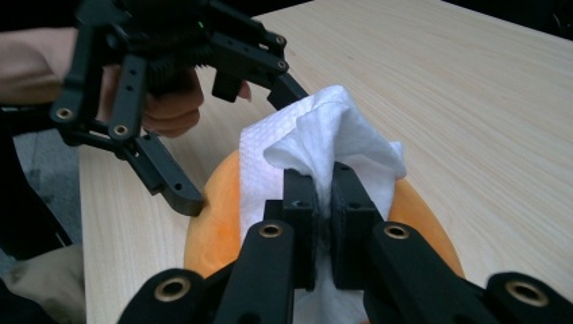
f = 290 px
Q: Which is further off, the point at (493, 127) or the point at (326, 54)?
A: point at (326, 54)
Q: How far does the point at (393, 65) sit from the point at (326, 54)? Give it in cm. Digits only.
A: 9.3
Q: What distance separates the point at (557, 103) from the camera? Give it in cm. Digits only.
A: 30.0
